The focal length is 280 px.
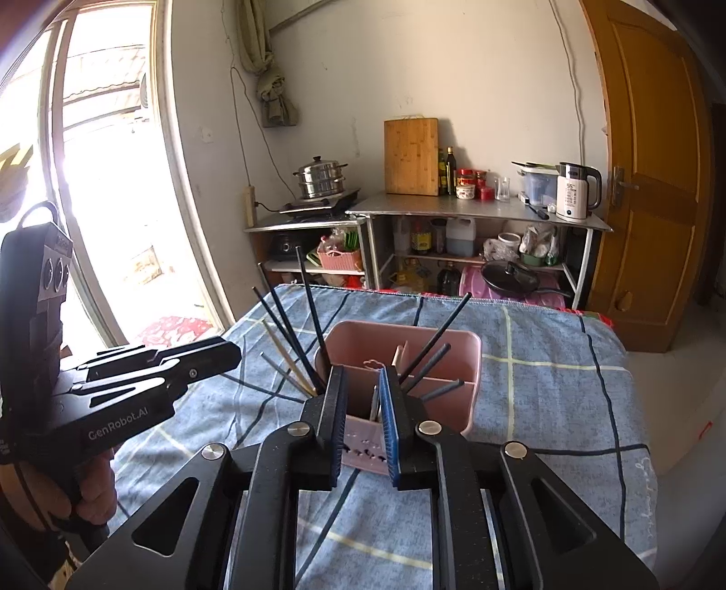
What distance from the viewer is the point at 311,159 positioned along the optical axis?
1.629m

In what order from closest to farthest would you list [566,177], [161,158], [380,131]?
[566,177] → [161,158] → [380,131]

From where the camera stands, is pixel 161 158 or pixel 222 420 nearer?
pixel 222 420

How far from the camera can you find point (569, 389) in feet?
1.010

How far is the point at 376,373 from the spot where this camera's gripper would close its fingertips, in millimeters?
131

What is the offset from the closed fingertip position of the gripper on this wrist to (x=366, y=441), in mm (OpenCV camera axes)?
(4, 96, 119)

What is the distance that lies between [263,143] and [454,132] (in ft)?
3.707

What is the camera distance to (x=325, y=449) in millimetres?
76

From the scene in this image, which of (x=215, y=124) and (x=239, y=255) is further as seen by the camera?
(x=239, y=255)

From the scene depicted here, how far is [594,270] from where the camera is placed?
100.7cm

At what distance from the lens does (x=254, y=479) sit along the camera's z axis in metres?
0.057

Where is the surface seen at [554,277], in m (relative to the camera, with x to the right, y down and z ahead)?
(1.047, -0.149, 1.245)

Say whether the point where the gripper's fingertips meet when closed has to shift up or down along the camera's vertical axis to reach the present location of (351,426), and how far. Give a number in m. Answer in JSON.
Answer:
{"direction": "down", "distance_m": 0.075}

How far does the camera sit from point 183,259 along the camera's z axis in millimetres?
1377

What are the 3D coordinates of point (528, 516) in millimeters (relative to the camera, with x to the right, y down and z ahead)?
(39, 50, 42)

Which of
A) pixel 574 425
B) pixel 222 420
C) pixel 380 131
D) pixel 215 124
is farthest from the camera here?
pixel 380 131

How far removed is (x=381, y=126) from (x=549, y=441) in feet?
5.399

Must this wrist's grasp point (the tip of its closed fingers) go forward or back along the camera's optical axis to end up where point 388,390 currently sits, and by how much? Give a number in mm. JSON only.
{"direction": "back", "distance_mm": 24}

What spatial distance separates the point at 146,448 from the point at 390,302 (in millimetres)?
539

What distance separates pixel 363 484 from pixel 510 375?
0.257 meters

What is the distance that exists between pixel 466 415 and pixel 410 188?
4.730 ft

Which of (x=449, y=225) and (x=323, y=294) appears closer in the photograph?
(x=323, y=294)

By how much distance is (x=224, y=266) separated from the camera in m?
1.415

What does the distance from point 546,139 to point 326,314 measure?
146.3 cm

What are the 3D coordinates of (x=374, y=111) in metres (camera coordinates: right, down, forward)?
(0.074, -1.118, 1.342)

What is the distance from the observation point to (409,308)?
0.541 metres

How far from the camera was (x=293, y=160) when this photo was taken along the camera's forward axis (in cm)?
166.6
